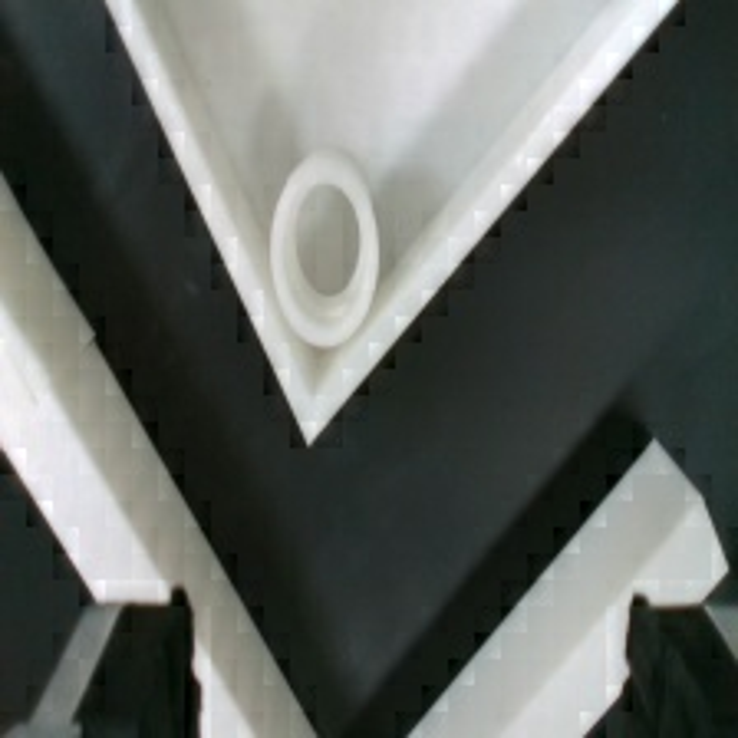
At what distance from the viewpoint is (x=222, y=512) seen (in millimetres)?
203

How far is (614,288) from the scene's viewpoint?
0.637ft

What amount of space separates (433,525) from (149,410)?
111mm

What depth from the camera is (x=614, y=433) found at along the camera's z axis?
8.02 inches

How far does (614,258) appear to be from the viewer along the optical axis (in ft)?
0.631

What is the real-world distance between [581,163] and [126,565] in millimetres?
175

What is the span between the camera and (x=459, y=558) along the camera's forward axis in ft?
0.690

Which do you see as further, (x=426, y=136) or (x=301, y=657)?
(x=301, y=657)

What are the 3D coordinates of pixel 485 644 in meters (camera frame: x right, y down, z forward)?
(0.045, 0.064, 0.212)

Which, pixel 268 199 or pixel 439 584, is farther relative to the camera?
pixel 439 584

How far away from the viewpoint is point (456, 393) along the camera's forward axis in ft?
0.652

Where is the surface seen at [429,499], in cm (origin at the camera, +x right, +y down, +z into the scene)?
(2.2, 3.0, 20.5)

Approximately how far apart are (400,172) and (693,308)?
115 millimetres

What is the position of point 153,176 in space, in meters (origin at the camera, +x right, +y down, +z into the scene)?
(-0.077, -0.037, 0.182)

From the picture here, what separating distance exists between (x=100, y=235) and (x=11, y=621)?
0.322 ft

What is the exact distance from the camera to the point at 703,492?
0.688ft

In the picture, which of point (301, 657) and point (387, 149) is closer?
point (387, 149)

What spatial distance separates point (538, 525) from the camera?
0.209 meters

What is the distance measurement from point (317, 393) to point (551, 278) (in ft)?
0.301

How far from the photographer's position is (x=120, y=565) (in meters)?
0.174

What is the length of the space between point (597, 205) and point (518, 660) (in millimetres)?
98
